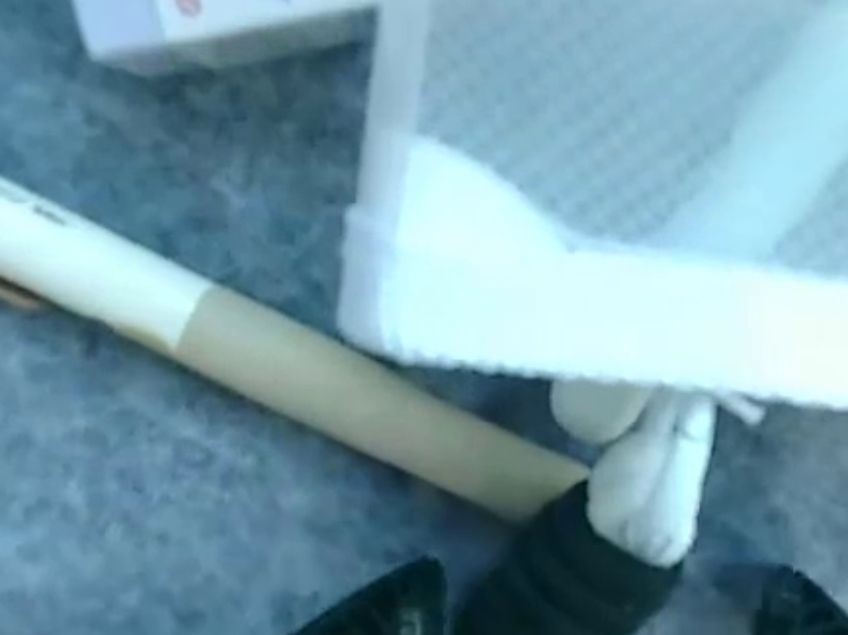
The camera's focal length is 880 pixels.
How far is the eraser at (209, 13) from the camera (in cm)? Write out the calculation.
True size ~ 3.0 cm
Opposite edges: (75, 13), (370, 13)
Apparent size = 370 - 75 = 295 px
Depth = focal length * true size / apparent size = 880 * 3.0 / 295 = 8.9 cm
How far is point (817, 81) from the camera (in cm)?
10.2
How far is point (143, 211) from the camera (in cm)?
10.9
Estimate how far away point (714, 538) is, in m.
0.121
